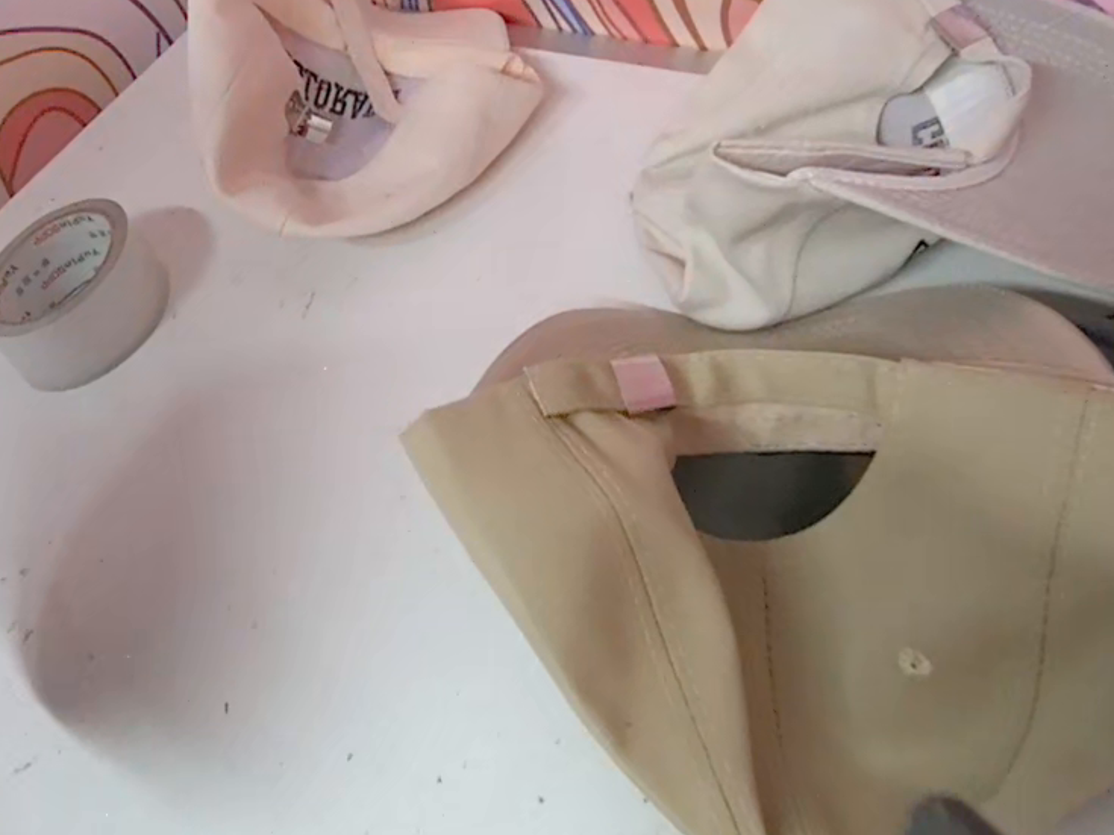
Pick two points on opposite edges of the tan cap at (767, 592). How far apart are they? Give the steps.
Physical size ≈ 16.5 cm
Endpoints: (585, 719), (1103, 361)
Apparent size = √((1103 − 585)² + (719 − 361)²) = 630 px
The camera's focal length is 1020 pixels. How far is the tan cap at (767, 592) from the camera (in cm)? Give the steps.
Distance = focal length × physical size / apparent size = 1020 × 16.5 / 630 = 26.7 cm
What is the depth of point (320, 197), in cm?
54.8
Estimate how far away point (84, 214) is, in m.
0.589
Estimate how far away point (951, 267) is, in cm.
41.3
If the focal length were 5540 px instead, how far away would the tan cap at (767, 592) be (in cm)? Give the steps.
Distance = focal length × physical size / apparent size = 5540 × 16.5 / 630 = 145.1 cm
